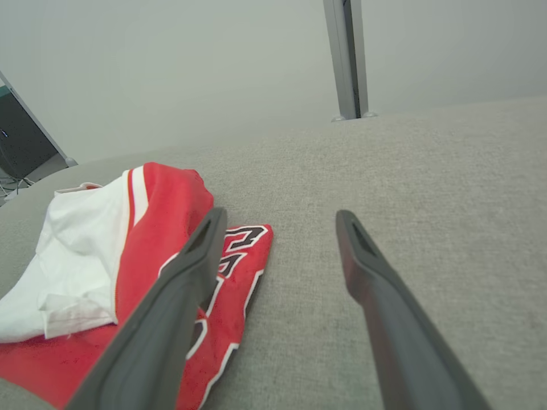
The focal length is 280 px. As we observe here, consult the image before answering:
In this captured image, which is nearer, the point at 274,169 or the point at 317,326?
the point at 317,326

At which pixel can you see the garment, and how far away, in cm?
(93, 267), 19.4 cm

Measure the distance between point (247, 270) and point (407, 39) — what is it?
0.559 m

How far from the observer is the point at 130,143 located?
0.904 m

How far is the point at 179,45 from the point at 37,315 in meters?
0.631

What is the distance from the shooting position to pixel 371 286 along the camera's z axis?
0.252 ft

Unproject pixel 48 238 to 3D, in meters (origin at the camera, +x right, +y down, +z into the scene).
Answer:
(-0.189, 0.028, 0.237)

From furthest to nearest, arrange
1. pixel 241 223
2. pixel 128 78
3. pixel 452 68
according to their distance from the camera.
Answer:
1. pixel 128 78
2. pixel 452 68
3. pixel 241 223

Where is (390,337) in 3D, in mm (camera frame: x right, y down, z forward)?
(27, 31, 65)

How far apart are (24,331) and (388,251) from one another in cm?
24.5

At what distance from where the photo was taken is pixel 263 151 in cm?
34.2

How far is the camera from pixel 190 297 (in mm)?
74

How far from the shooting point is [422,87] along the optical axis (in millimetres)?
557

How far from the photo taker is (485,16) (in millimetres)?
452

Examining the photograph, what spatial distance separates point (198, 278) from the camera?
80mm

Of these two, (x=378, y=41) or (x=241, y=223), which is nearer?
(x=241, y=223)

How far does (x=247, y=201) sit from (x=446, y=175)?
0.170 meters

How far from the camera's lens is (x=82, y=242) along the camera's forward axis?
205 millimetres
